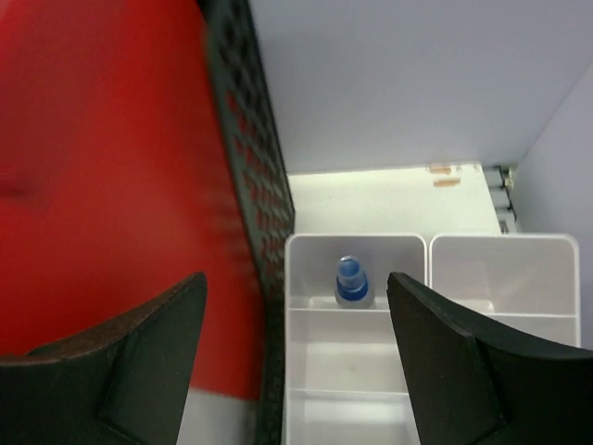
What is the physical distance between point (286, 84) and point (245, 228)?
169 millimetres

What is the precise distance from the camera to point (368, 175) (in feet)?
1.441

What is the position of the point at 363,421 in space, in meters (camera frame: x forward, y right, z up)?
(0.314, 0.054, -0.170)

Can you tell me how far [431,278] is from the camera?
245mm

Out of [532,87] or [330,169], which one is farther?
[330,169]

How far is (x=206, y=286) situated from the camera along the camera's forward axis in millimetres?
150

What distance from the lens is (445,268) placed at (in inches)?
10.44

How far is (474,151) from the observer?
1.369 feet

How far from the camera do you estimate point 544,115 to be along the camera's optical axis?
36.9 centimetres

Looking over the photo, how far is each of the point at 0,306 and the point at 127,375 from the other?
0.033 metres

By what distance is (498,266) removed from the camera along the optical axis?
0.865ft

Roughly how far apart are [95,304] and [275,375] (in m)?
0.202

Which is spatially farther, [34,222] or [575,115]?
[575,115]

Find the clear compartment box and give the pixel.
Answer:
(357, 371)

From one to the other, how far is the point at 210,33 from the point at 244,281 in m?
0.141

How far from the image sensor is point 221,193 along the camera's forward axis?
0.636ft

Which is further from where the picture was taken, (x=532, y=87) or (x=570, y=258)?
(x=532, y=87)

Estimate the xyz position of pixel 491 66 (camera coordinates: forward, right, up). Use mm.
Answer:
(317, 167, 139)
